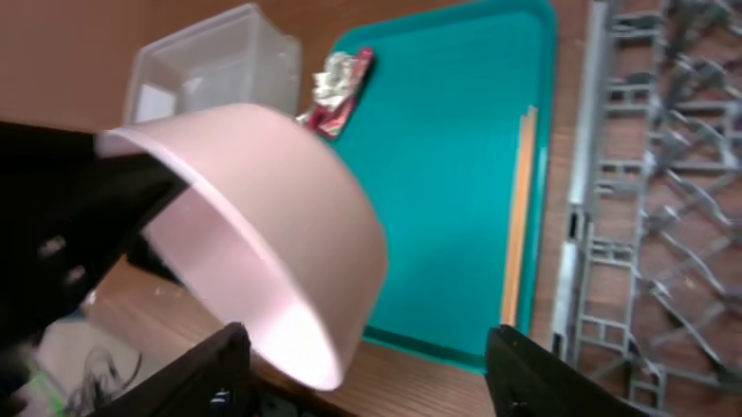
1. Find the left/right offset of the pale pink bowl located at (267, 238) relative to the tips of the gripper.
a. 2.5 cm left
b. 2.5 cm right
a
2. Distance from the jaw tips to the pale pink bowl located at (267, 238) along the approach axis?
1.0 cm
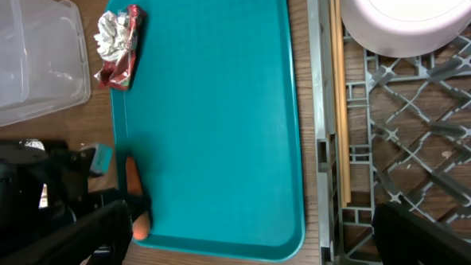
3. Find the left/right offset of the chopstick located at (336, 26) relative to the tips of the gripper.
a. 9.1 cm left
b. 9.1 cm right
b
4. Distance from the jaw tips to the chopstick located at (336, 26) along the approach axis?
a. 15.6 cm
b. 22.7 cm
b
